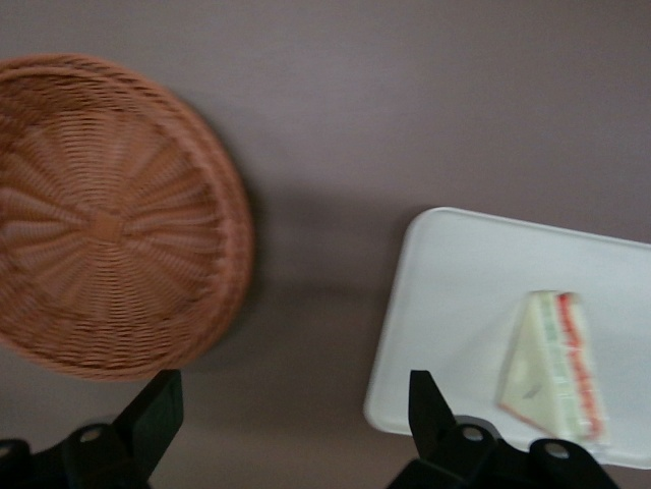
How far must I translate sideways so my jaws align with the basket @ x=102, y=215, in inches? That's 8.1 in left.
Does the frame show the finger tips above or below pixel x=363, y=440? The finger tips appear above pixel x=363, y=440 in the frame.
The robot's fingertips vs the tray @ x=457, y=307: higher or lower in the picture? The robot's fingertips are lower in the picture.
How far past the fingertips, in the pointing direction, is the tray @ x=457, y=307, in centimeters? 25.2 cm along the approach axis.
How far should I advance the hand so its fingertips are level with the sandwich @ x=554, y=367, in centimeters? About 19.1 cm.
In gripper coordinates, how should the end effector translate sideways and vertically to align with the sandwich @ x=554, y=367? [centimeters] It's 22.6 cm right and 9.1 cm down in the gripper's frame.
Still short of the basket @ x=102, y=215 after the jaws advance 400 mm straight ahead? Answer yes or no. No.
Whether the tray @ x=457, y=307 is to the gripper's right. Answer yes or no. Yes.
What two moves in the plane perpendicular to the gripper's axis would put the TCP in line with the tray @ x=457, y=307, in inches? The alignment correction needed for the tray @ x=457, y=307 in gripper coordinates is 6.0 in right and 2.0 in down.
